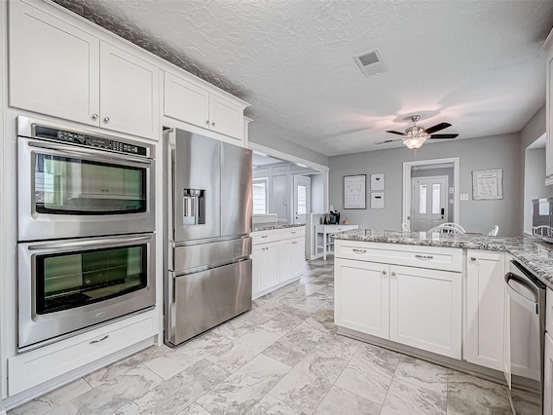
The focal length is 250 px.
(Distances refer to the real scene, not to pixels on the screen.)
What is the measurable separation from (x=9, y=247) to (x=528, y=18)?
3469 mm

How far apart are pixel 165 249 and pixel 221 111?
4.79 feet

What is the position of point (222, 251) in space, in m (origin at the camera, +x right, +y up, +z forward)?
(-0.52, -0.43, 2.47)

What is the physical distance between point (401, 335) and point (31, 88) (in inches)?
116

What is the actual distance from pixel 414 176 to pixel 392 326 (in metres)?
5.41

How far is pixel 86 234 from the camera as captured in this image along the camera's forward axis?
5.48 ft

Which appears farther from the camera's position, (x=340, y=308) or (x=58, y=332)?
(x=340, y=308)

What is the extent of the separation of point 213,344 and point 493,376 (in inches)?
80.8

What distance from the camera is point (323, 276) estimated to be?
14.6ft

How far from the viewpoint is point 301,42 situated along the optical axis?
6.35ft

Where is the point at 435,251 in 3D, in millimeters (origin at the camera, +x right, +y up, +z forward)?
(1170, -326, 1838)

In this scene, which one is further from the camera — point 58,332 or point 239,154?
point 239,154

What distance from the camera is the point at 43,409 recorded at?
4.81 feet

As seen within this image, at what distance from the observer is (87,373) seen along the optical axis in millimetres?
1751

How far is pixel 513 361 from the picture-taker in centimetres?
133

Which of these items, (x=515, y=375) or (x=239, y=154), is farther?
(x=239, y=154)

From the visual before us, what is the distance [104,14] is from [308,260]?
5117 mm

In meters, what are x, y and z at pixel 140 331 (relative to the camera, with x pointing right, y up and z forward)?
(-1.05, -0.96, 1.98)

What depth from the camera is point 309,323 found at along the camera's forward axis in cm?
256

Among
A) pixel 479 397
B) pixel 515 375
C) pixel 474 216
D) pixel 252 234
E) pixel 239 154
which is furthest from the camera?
pixel 474 216

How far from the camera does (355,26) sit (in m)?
1.76

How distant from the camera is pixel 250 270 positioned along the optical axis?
280 centimetres

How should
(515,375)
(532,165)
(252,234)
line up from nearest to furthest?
(515,375) → (252,234) → (532,165)
